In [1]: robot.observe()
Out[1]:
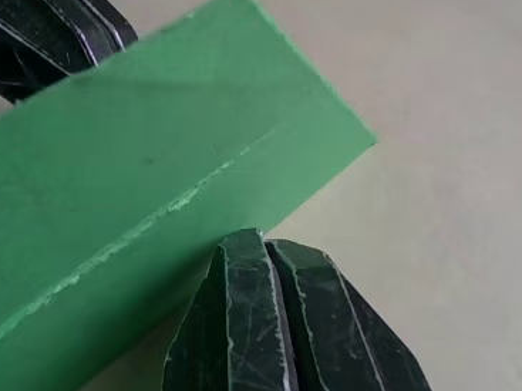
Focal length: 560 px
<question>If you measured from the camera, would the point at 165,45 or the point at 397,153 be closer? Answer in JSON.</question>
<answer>{"estimate": "point at 165,45"}</answer>
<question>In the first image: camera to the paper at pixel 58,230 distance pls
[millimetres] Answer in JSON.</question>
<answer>{"estimate_mm": 83}</answer>
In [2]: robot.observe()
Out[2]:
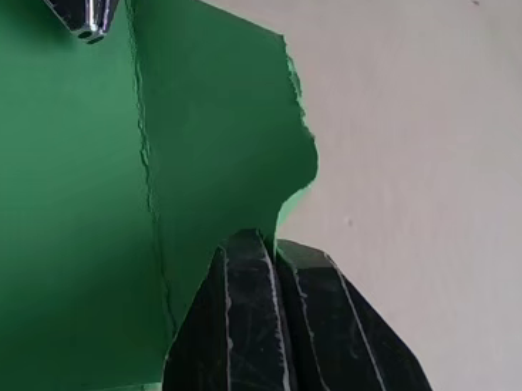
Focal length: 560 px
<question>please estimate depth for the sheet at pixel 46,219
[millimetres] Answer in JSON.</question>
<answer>{"estimate_mm": 107}</answer>
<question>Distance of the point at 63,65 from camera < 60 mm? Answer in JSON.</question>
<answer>{"estimate": false}</answer>
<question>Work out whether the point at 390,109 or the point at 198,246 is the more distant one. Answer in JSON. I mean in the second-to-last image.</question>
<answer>{"estimate": "point at 390,109"}</answer>
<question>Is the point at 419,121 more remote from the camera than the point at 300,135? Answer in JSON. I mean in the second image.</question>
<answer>{"estimate": true}</answer>
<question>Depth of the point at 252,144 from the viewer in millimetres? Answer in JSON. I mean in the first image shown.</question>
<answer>{"estimate_mm": 100}</answer>
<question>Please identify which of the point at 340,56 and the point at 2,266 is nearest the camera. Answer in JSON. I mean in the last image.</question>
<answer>{"estimate": "point at 2,266"}</answer>
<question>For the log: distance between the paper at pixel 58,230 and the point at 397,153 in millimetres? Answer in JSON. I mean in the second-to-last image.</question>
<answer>{"estimate_mm": 90}</answer>
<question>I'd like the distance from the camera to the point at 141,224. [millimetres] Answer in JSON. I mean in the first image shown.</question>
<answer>{"estimate_mm": 86}</answer>
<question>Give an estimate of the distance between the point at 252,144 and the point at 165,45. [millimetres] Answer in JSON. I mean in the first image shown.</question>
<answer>{"estimate_mm": 23}</answer>
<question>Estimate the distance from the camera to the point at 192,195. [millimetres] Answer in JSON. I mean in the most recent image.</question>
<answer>{"estimate_mm": 122}</answer>
